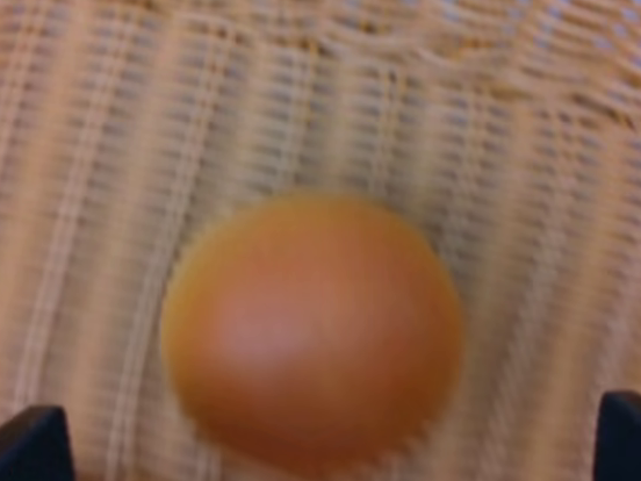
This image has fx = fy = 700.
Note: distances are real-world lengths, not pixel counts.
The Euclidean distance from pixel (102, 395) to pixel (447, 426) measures 9 centimetres.
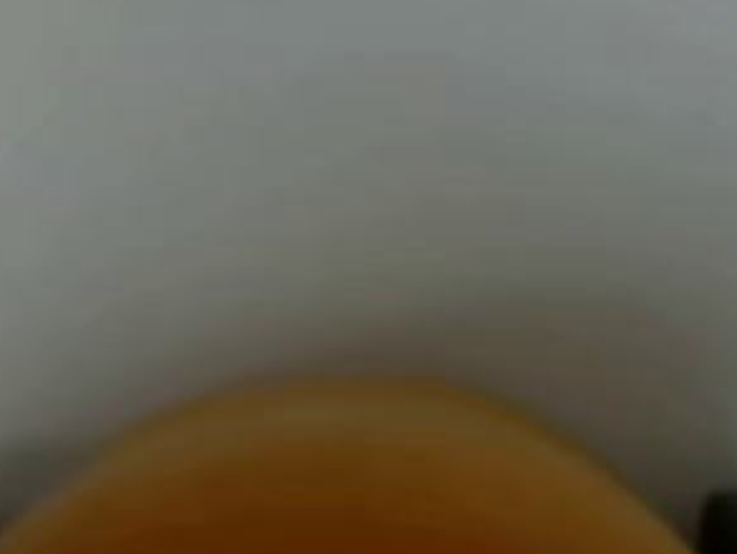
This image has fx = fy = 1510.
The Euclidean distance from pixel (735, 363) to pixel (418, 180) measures 3 centimetres.
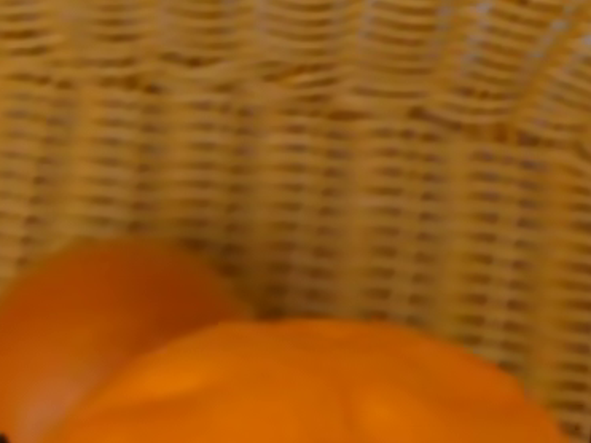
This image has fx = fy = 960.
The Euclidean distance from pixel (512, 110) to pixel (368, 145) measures 4 centimetres.
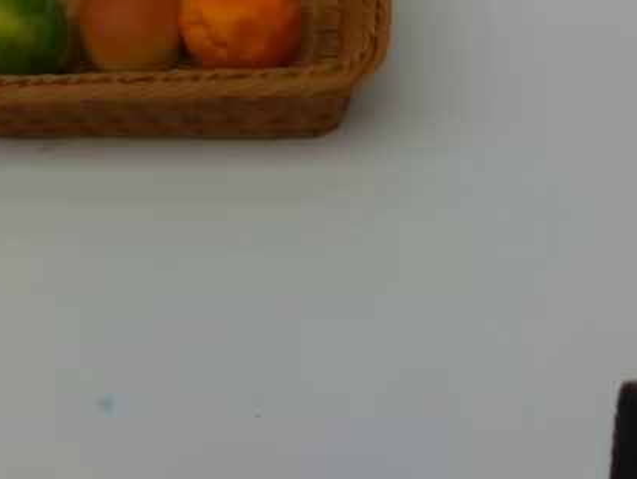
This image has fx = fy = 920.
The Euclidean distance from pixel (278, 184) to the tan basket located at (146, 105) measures 9 centimetres.
